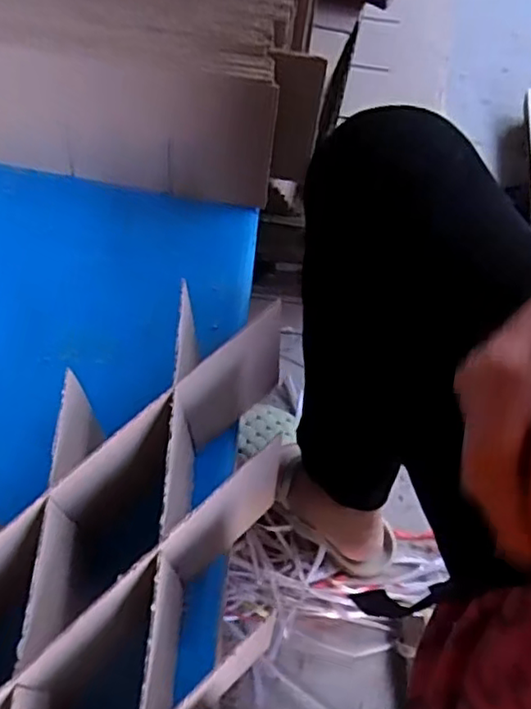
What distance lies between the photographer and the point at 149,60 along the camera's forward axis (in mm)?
514

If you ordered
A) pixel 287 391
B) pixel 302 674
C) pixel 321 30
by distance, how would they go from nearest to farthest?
1. pixel 302 674
2. pixel 321 30
3. pixel 287 391

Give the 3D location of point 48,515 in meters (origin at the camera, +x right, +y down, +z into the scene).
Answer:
(-0.111, 0.083, 0.319)

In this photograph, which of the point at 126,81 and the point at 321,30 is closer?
the point at 126,81

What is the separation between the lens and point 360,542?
25.38 inches

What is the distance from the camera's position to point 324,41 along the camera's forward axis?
72.9 cm

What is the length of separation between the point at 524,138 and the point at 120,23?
74.0cm

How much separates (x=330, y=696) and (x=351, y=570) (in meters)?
0.127

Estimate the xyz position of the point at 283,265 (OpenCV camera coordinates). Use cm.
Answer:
(2.3, -11.4, 84.4)

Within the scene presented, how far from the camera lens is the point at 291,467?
671 millimetres

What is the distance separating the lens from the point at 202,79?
0.508 metres

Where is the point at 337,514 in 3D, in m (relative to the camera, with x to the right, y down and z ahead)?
(0.072, 0.162, 0.647)

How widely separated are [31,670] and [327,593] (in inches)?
17.14

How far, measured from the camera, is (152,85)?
512 millimetres

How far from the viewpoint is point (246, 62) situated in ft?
1.686

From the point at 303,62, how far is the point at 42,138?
22.6cm

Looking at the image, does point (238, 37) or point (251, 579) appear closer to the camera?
point (238, 37)

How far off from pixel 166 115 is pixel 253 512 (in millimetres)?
318

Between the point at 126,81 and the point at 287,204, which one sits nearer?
the point at 126,81

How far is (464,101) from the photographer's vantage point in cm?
106.7

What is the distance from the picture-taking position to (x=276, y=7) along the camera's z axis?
55.0 centimetres

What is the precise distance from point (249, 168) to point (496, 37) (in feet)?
2.407

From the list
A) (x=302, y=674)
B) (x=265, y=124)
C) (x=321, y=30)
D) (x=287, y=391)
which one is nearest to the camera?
(x=265, y=124)
